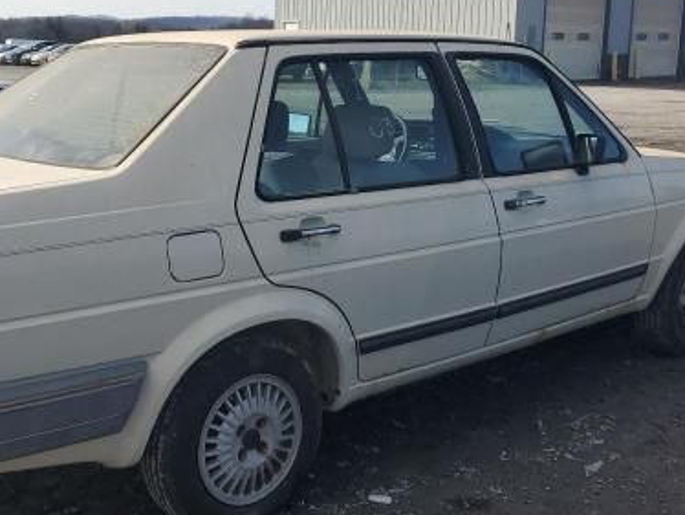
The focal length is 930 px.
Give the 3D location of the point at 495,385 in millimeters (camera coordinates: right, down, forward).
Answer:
(782, 660, 4921)

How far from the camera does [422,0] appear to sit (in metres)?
30.0

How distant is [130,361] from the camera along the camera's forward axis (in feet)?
9.52

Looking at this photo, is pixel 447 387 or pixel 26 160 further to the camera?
pixel 447 387

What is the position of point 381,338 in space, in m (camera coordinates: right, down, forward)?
(0.15, 0.31, 3.66)

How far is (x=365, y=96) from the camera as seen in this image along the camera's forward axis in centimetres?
385

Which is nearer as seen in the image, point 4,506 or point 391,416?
point 4,506

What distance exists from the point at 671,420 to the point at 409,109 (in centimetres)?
197

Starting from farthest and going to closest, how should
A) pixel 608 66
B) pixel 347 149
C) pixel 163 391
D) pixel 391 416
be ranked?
pixel 608 66 > pixel 391 416 > pixel 347 149 > pixel 163 391

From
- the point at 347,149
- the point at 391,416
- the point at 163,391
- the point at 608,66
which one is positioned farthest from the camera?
the point at 608,66

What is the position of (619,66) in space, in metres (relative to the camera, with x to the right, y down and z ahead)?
(9.01, -6.23, 31.36)

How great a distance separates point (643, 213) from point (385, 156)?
174 centimetres

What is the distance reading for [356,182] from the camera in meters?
3.56

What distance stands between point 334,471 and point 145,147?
1660 millimetres

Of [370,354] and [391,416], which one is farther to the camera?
[391,416]

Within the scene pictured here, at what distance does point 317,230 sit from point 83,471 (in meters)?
1.45

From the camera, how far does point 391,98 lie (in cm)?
399

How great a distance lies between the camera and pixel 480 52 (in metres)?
4.25

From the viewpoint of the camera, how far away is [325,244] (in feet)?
11.1

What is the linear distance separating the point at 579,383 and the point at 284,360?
2.18 metres

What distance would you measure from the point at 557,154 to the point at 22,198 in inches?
102

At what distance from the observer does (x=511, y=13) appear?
27756 millimetres

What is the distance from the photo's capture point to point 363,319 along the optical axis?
140 inches
